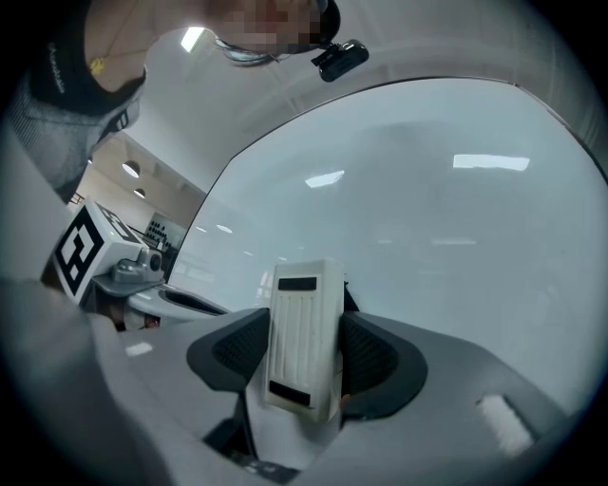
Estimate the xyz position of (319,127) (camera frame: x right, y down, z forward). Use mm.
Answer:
(33, -267, 283)

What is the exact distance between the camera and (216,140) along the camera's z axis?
6.675ft

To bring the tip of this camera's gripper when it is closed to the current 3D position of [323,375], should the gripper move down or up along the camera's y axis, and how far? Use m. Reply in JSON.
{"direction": "down", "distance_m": 0.033}

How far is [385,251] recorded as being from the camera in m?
0.126

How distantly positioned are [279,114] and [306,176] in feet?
9.281

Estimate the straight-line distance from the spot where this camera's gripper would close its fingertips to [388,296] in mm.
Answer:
79

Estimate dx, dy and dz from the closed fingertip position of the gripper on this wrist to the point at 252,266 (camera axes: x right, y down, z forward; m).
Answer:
(-0.079, -0.014, 0.115)

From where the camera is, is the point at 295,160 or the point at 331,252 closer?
the point at 331,252

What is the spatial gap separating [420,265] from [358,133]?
0.760ft

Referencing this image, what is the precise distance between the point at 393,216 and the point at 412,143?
0.121m

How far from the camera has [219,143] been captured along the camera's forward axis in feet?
6.936

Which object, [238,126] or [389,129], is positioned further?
[238,126]

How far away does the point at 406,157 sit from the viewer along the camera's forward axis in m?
0.144

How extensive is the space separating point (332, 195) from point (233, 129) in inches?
128.82

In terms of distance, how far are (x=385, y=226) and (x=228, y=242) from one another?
0.300 meters

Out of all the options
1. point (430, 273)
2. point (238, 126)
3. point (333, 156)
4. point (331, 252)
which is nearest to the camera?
point (430, 273)

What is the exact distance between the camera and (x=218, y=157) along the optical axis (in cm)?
215.4

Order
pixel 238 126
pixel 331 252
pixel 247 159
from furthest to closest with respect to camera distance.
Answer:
pixel 238 126, pixel 247 159, pixel 331 252

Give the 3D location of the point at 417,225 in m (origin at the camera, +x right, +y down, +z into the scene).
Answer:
(0.106, -0.016, 0.116)

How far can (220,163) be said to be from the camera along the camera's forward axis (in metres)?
2.234

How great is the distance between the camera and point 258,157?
1.348ft

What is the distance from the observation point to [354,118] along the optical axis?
0.753ft

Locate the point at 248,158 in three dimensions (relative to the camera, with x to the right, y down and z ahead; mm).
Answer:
(-210, -306, 468)

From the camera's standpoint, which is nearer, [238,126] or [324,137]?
[324,137]

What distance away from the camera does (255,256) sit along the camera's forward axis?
226mm

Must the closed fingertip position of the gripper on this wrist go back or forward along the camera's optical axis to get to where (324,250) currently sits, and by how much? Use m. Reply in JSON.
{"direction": "forward", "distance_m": 0.056}

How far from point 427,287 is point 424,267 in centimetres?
1.7
